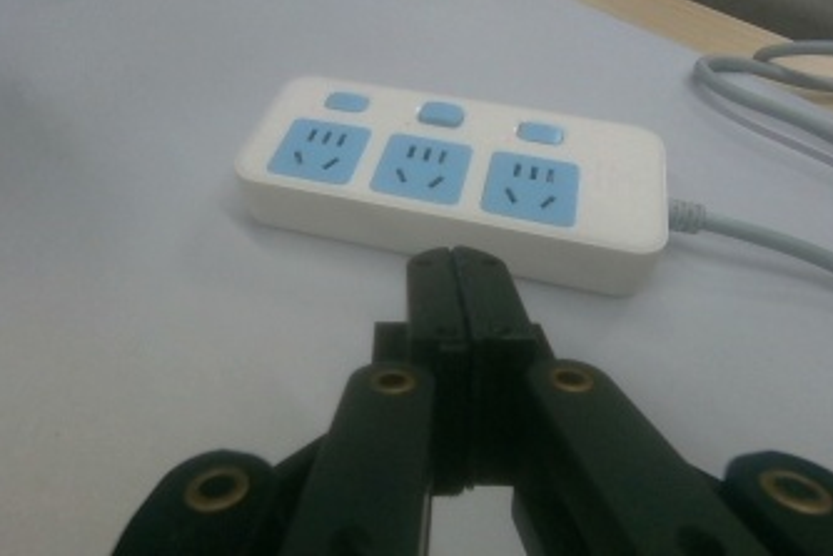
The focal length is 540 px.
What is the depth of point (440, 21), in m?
0.335
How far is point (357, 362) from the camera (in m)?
0.194
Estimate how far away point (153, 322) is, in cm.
20.4
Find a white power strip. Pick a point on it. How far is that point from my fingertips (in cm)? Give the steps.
Where the fingertips would meet: pixel (445, 288), depth ≈ 11.2 cm
White power strip: pixel (410, 173), depth ≈ 21.0 cm
Ahead = object depth − fingertip depth = 21.0 − 11.2 = 9.8 cm
Right of the fingertips ≈ -0.6 cm
Down from the fingertips ≈ -3.9 cm
Total distance = √(ahead² + right² + down²) = √(9.8² + (-0.6)² + (-3.9)²) = 10.6 cm
